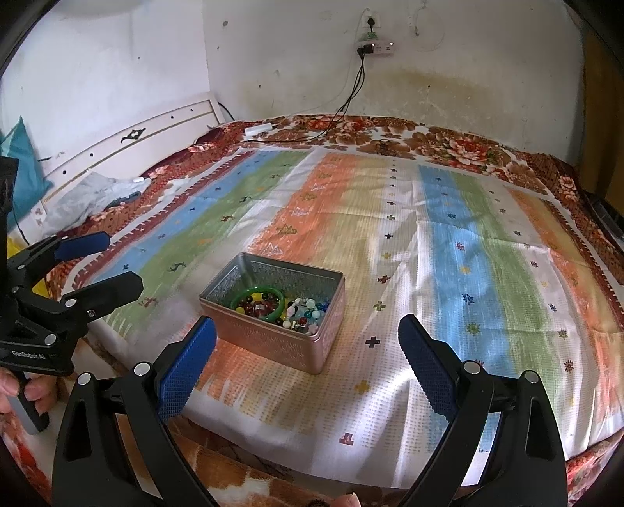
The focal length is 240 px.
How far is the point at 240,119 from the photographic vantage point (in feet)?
4.056

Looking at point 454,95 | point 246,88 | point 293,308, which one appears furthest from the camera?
point 246,88

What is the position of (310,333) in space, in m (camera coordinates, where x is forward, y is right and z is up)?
(0.269, -0.001, -0.090)

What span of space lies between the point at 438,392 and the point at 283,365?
0.204 meters

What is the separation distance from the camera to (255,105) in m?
1.153

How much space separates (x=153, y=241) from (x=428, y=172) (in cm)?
78.6

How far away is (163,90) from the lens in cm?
84.6

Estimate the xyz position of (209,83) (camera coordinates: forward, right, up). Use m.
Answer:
(1.109, -0.635, 1.071)

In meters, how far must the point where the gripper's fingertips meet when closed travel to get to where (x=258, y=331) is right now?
0.108

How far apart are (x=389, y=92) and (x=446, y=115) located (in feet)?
0.934

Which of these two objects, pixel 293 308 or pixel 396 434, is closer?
pixel 396 434

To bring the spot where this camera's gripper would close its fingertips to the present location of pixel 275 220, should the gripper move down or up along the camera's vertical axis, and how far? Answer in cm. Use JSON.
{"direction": "up", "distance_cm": 10.8}

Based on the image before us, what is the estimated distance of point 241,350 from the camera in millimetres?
260

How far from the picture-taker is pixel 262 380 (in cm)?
22.6

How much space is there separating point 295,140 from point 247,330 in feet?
3.014

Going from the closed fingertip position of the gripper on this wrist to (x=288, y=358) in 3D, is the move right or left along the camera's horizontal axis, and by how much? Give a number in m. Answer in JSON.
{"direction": "left", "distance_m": 0.025}

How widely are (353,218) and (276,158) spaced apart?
0.467 metres

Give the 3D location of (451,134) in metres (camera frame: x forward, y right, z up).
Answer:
(0.826, 0.619, 0.535)

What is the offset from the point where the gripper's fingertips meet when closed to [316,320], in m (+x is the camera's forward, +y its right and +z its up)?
(0.153, 0.005, -0.042)

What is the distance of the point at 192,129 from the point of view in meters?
1.061

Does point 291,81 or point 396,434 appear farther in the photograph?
point 291,81

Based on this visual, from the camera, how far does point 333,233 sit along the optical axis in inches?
17.18

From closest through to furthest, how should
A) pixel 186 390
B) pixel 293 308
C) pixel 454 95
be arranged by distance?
pixel 186 390 < pixel 293 308 < pixel 454 95

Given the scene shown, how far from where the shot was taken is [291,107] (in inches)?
43.24

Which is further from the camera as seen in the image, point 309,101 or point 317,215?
point 309,101

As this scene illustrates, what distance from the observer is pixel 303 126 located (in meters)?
1.051

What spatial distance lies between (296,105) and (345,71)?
1.057 feet
